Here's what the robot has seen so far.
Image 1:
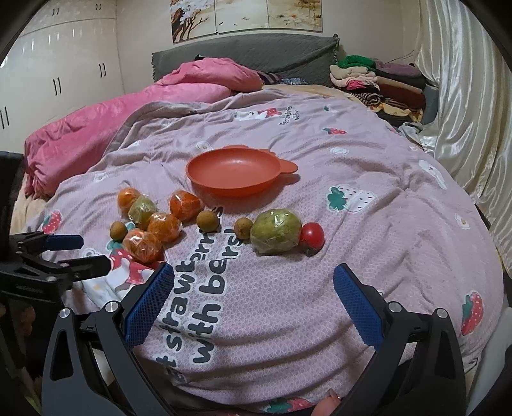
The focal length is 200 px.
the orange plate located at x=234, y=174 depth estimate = 300 mm
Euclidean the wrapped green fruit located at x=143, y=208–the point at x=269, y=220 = 159 mm
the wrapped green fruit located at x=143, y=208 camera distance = 220 mm
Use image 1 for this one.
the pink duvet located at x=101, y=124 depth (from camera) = 404 mm
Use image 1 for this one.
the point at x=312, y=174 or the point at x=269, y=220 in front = The point at x=269, y=220
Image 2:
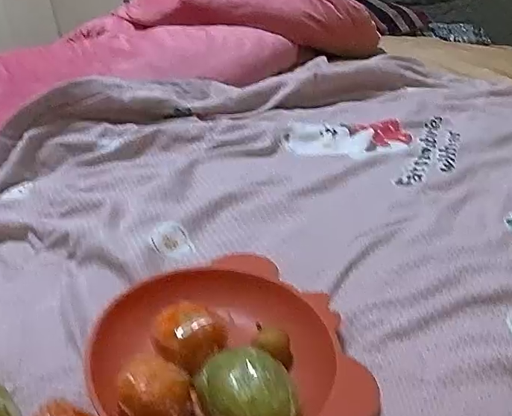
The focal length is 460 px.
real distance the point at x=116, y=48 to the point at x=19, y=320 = 487 mm
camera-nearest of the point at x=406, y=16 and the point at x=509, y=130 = The point at x=509, y=130
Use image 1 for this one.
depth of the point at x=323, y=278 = 161 mm
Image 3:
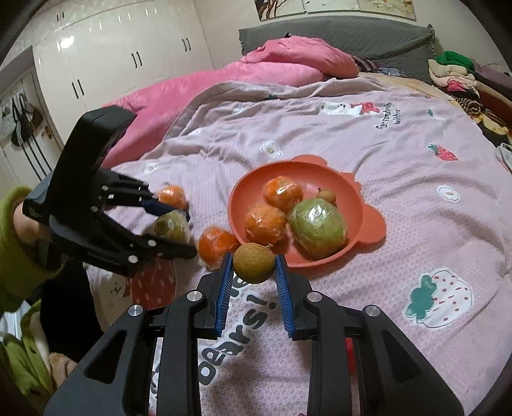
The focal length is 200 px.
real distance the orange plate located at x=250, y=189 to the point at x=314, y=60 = 867 mm
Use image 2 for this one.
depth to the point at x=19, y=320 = 285 mm
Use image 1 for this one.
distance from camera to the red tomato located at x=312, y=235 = 187 mm
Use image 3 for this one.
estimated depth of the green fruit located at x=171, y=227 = 179 mm
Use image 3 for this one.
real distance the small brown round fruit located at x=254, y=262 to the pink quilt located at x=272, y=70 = 677 mm
